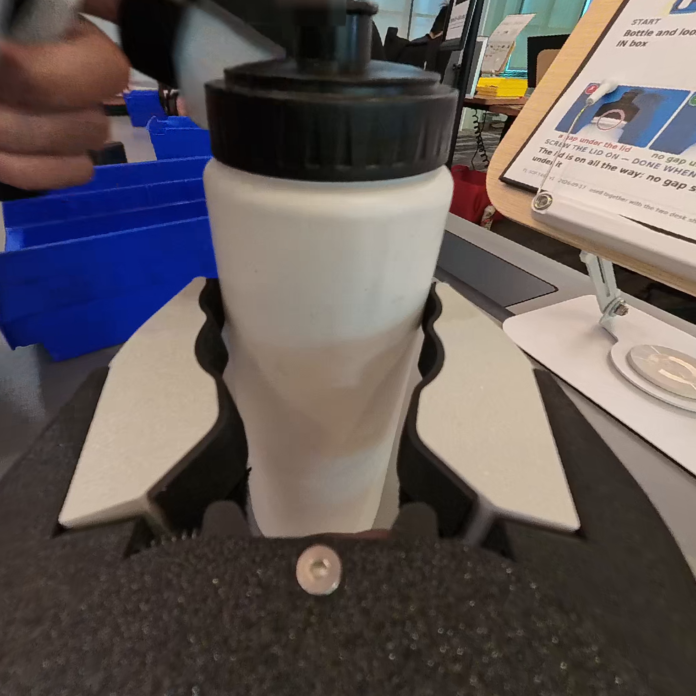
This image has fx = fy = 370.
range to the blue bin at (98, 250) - 24.3 centimeters
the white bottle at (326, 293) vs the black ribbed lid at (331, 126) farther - the white bottle
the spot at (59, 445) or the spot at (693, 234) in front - the spot at (59, 445)
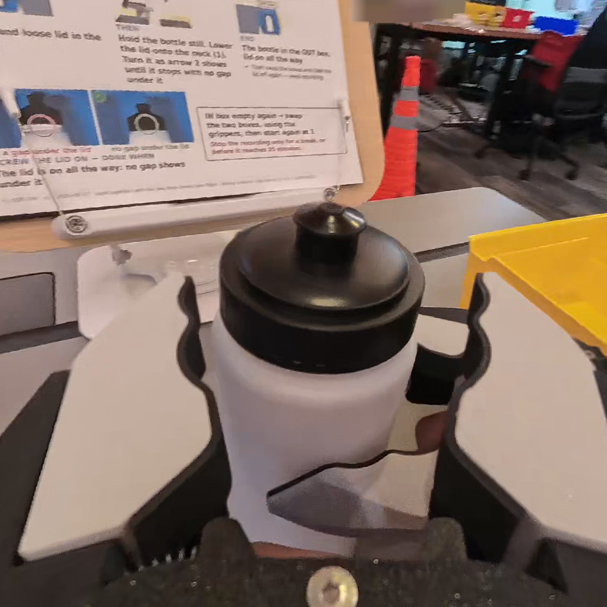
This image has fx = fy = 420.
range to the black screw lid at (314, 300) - 11.2 centimeters
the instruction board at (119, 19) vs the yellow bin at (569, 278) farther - the yellow bin
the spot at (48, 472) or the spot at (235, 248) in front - the spot at (48, 472)
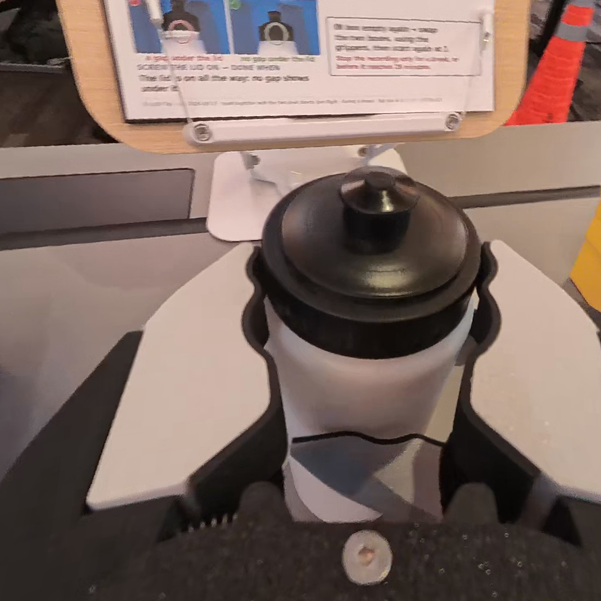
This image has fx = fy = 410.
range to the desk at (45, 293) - 39.3 centimeters
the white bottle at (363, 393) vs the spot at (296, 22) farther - the spot at (296, 22)
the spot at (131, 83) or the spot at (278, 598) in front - the spot at (278, 598)
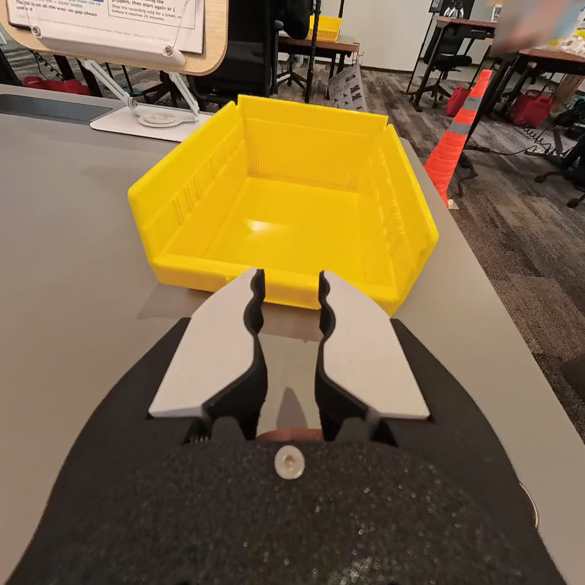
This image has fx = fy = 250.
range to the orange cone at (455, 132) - 147.4 centimeters
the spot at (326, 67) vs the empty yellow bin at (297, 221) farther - the spot at (326, 67)
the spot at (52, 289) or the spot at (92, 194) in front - the spot at (52, 289)
